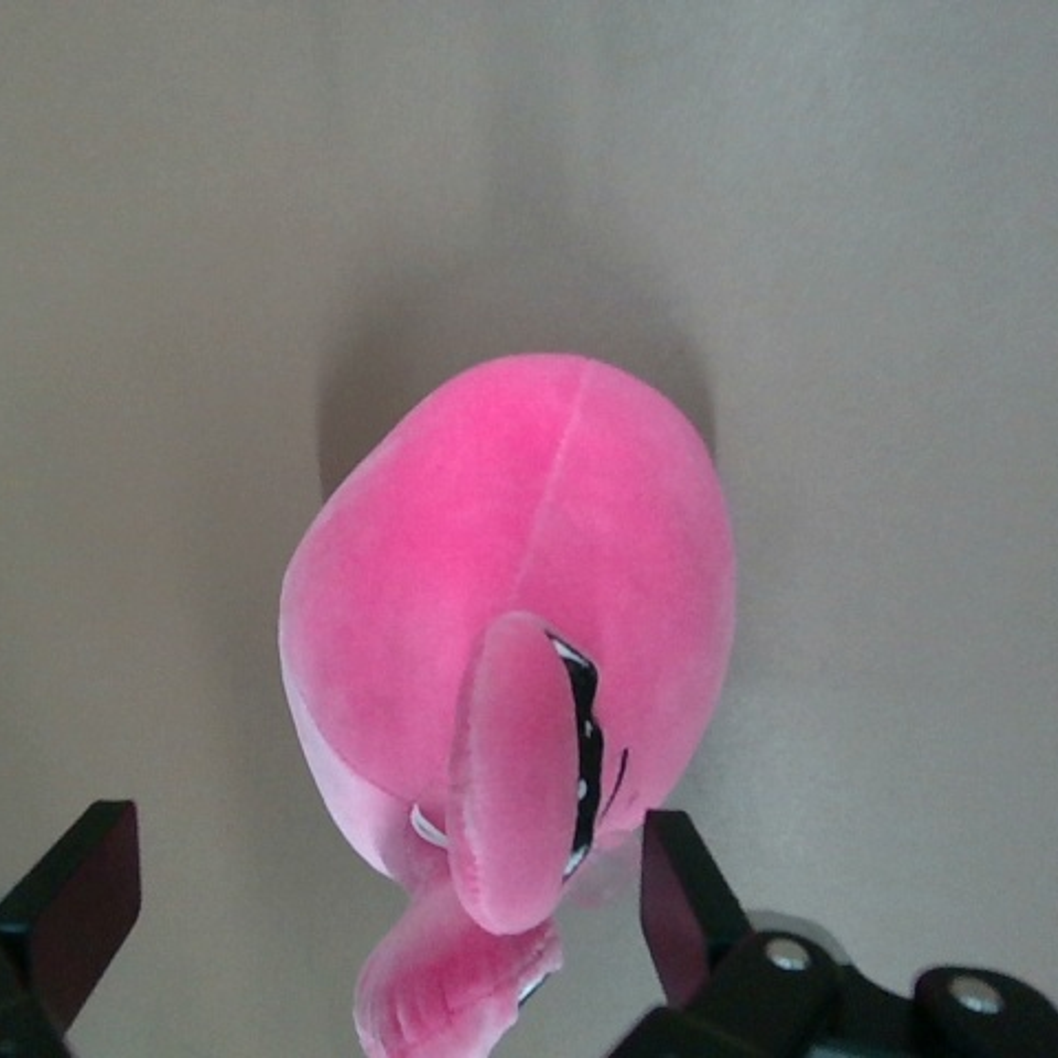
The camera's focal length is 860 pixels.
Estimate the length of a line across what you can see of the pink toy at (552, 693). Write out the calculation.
Actual size ≈ 12.5 cm
Endpoints: (302, 746), (725, 657)
Apparent size = sqrt((725 - 302)^2 + (746 - 657)^2) = 432 px
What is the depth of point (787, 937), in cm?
10.8
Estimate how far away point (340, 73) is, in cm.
30.3
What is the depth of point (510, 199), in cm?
30.1
